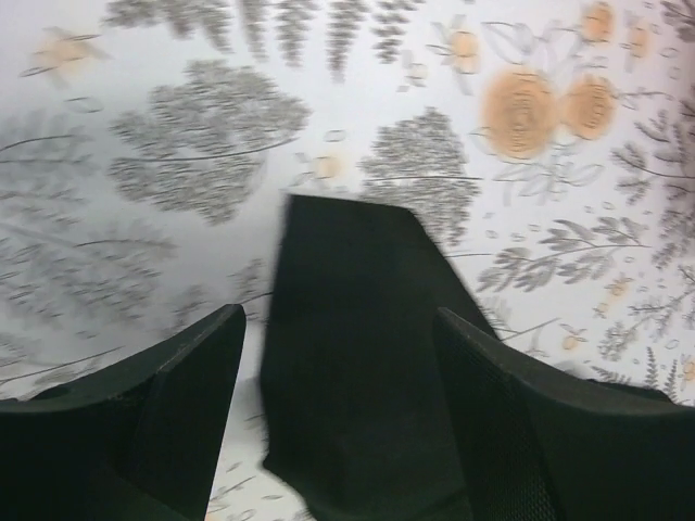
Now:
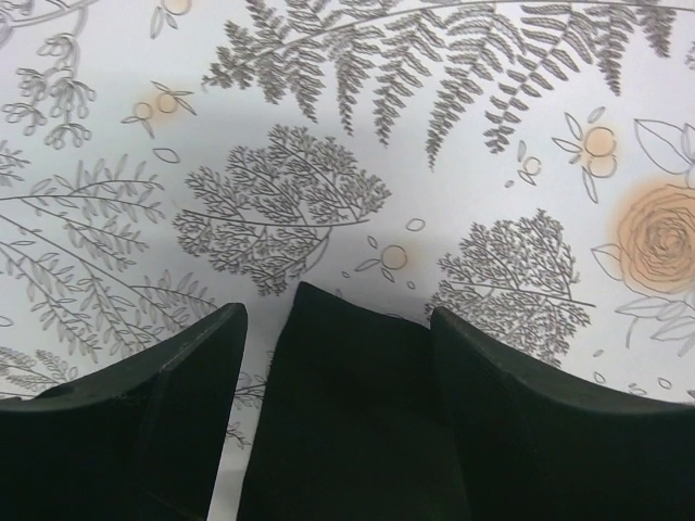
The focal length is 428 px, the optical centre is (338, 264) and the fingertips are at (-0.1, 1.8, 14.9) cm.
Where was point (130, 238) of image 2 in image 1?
[66, 196]
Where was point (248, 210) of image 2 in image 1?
[181, 147]
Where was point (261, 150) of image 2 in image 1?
[180, 87]
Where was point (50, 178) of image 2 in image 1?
out of view
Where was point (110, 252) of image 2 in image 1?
[47, 215]
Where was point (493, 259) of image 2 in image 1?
[401, 155]
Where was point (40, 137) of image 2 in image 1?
out of view
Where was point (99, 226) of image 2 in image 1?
[27, 190]
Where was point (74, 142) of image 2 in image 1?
out of view
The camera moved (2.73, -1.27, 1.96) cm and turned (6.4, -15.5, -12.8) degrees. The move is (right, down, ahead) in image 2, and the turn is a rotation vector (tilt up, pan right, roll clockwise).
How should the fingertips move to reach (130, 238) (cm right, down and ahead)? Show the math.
Same point in image 1: (66, 196)
Lens distortion: small
Without the rotation = (66, 196) rotated by (-6.4, 15.5, 12.8) degrees = (223, 210)
Disparity in x = 223 − 130 = 93 px
Pixels from centre = 223 − 338 = -115 px
Depth = (focal length × move right − pixels from centre × move ahead) ÷ disparity = (428 × 2.73 − (-115) × 1.96) ÷ 93 = (1168.44 − (-225.4)) ÷ 93 = 1393.84 ÷ 93 = 15.0 cm
Right of the camera = (x − centre x) × depth ÷ focal length = (130 − 338) × 15.0 ÷ 428 = -7.3 cm
Down from the camera = (y − centre y) × depth ÷ focal length = (238 − 264) × 15.0 ÷ 428 = -0.9 cm
Offset = (right, down, depth) − fingertips = (-7.3, -0.9, 15.0) − (-0.1, 1.8, 14.9) = (-7.2, -2.7, 0.1) cm
Between the fingers? no
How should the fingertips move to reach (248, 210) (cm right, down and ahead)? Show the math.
Same point in image 1: (181, 147)
Lens distortion: small
Without the rotation = (181, 147) rotated by (-6.4, 15.5, 12.8) degrees = (327, 185)
Disparity in x = 327 − 248 = 79 px
Pixels from centre = 327 − 338 = -11 px
Depth = (focal length × move right − pixels from centre × move ahead) ÷ disparity = (428 × 2.73 − (-11) × 1.96) ÷ 79 = (1168.44 − (-21.56)) ÷ 79 = 1190 ÷ 79 = 15.1 cm
Right of the camera = (x − centre x) × depth ÷ focal length = (248 − 338) × 15.1 ÷ 428 = -3.2 cm
Down from the camera = (y − centre y) × depth ÷ focal length = (210 − 264) × 15.1 ÷ 428 = -1.9 cm
Offset = (right, down, depth) − fingertips = (-3.2, -1.9, 15.1) − (-0.1, 1.8, 14.9) = (-3.1, -3.7, 0.2) cm
Between the fingers? no
